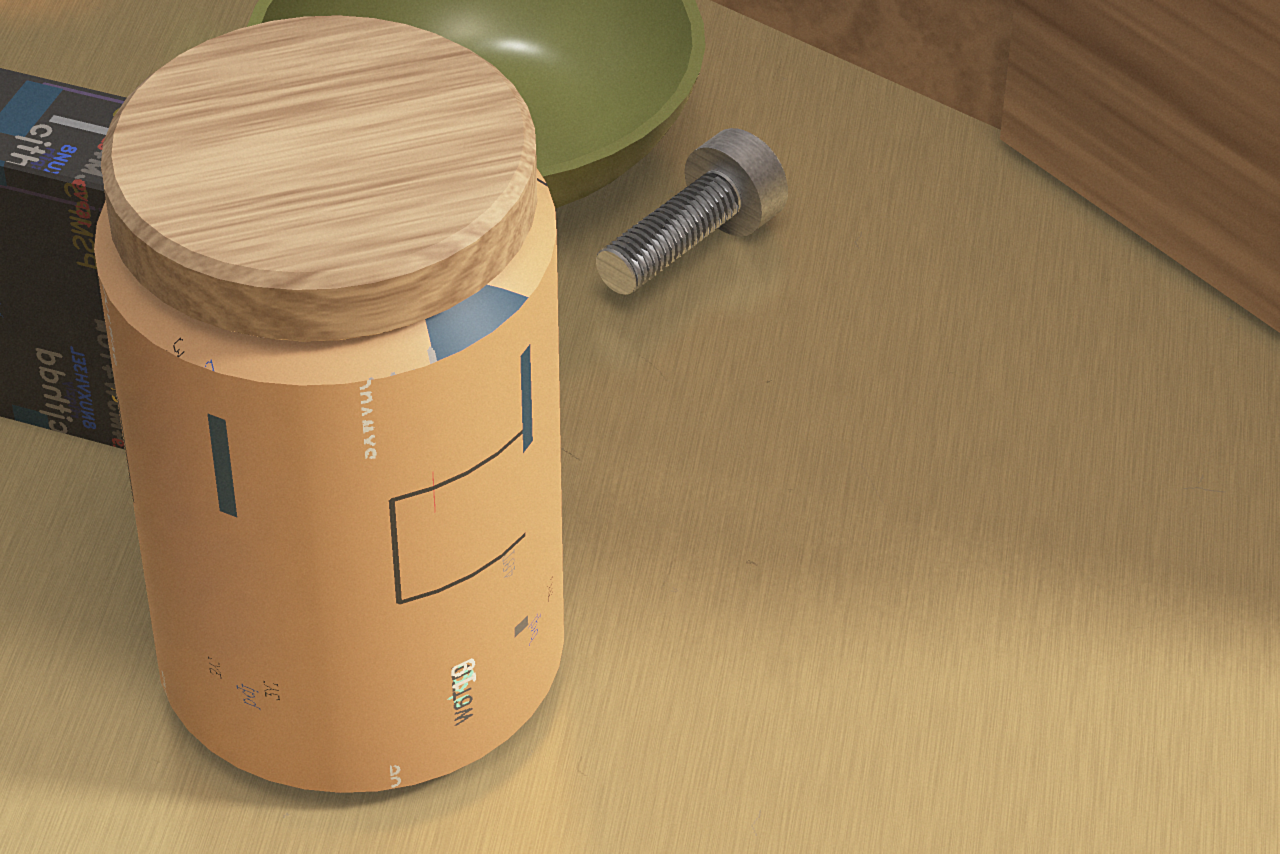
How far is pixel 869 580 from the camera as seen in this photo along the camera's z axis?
629mm

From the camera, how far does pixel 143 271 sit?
0.513m

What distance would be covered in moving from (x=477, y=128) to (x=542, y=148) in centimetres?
19.8

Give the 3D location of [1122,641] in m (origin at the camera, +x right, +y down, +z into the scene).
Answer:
(0.096, 0.043, 0.617)

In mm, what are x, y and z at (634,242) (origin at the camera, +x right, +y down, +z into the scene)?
(-1, -40, 679)

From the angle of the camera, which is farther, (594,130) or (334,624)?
(594,130)

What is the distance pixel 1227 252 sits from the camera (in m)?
0.681

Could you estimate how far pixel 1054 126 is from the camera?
71.0 centimetres

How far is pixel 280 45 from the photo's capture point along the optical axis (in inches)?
21.34

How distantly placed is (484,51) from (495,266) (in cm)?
24.1

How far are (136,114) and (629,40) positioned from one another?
0.746 ft

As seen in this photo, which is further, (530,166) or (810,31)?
(810,31)

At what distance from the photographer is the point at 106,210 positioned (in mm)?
538

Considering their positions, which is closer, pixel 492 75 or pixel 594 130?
pixel 492 75

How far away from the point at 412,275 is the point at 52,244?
14.3 centimetres

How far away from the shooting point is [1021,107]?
71.6cm

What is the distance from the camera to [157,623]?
581 mm
